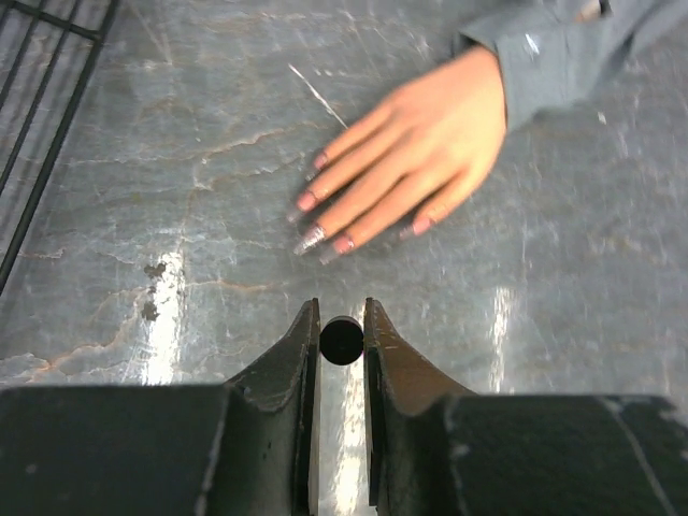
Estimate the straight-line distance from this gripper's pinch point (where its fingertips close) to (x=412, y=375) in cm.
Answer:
6.6

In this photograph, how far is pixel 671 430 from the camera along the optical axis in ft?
0.107

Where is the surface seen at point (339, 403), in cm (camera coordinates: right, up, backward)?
(-0.7, -9.7, -28.4)

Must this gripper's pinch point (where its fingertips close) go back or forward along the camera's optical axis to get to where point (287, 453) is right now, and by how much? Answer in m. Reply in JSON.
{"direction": "back", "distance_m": 0.091}

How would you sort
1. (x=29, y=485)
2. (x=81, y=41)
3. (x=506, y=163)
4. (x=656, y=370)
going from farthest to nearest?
(x=656, y=370), (x=506, y=163), (x=81, y=41), (x=29, y=485)

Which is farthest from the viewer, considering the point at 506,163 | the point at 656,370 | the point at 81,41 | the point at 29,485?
the point at 656,370

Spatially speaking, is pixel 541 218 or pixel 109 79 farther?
pixel 541 218

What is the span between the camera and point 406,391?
2.99 inches

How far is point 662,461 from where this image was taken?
0.031 meters

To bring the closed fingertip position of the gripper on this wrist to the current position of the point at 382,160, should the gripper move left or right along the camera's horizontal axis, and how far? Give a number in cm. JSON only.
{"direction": "right", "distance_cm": 2.2}

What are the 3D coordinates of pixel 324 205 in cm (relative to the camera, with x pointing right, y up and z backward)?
(-1.8, 3.6, -28.6)

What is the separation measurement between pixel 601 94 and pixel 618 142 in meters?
0.042

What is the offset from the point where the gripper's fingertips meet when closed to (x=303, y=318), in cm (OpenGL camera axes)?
(-1.2, 0.1, 2.1)

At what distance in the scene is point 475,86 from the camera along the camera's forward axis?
0.276 meters

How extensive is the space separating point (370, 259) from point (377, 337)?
0.184m

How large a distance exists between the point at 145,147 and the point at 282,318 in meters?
0.137

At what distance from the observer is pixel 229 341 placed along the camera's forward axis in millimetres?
269

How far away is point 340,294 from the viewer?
0.287 metres

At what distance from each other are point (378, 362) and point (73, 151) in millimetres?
249

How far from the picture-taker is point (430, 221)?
0.939 feet

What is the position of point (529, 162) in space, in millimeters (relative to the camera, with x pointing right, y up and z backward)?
(139, 75, -325)

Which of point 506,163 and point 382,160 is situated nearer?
point 382,160

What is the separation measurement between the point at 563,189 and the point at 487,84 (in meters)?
0.114

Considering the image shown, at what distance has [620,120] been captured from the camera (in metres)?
0.348

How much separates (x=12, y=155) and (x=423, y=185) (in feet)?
0.803

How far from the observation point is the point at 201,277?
0.266m

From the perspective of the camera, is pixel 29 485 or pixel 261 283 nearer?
pixel 29 485
